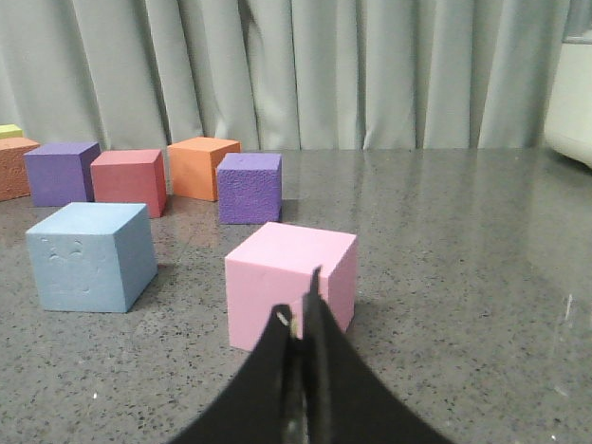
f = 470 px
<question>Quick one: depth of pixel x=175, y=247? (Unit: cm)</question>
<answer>Approximately 42.0 cm.</answer>
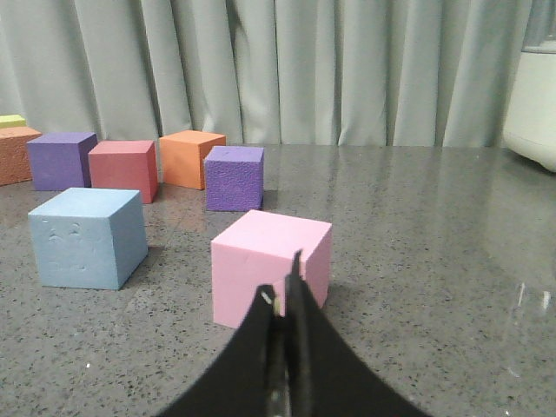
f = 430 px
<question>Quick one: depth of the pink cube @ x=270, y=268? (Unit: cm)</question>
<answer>Approximately 25.1 cm.</answer>
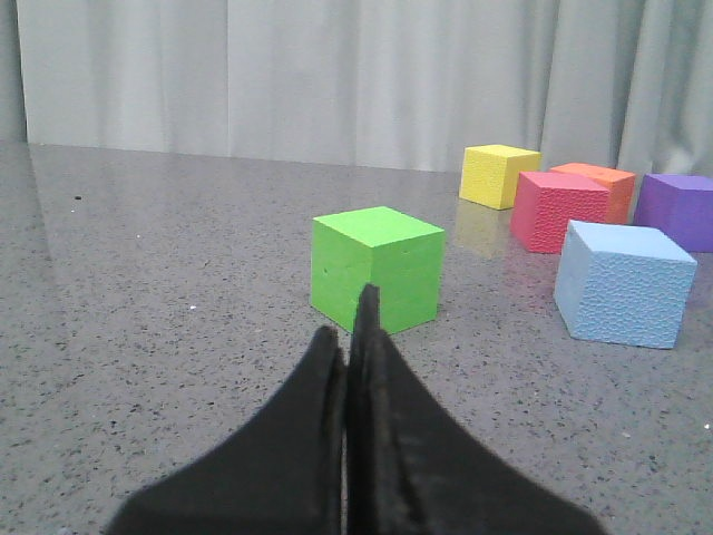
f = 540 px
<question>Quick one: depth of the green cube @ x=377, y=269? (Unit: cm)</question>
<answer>Approximately 30.8 cm.</answer>
